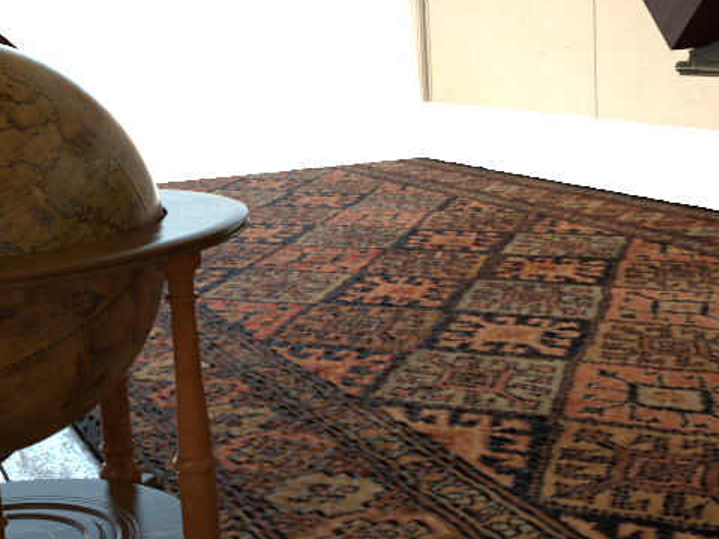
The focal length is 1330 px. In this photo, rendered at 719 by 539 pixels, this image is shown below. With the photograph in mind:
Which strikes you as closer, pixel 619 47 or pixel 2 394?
pixel 2 394

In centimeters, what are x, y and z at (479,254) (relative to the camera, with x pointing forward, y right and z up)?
(748, 68, 8)

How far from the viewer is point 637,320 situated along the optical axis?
575cm

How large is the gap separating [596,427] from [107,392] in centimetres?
197

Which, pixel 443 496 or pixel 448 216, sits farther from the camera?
pixel 448 216

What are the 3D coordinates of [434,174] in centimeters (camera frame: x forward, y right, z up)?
(1114, 63, 79)

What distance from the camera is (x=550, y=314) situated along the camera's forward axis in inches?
234

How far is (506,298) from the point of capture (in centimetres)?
632

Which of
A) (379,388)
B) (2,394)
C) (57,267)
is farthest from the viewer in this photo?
(379,388)

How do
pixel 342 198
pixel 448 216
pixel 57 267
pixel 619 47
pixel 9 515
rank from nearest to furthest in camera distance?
1. pixel 57 267
2. pixel 9 515
3. pixel 448 216
4. pixel 342 198
5. pixel 619 47

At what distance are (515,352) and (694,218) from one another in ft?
11.0

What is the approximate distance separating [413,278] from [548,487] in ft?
10.3

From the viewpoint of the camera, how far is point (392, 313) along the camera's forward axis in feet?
20.2

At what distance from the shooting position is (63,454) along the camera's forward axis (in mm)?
4477

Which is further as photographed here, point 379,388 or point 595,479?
point 379,388

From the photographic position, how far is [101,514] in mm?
3249

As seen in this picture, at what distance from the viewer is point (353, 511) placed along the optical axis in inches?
147

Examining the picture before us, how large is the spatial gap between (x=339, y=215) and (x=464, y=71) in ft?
33.6

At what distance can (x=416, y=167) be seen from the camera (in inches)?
462

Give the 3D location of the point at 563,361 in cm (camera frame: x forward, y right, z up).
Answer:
(515, 80, -36)

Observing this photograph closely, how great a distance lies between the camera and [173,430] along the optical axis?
4.58 metres

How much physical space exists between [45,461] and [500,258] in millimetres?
3487

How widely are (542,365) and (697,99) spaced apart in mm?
9580
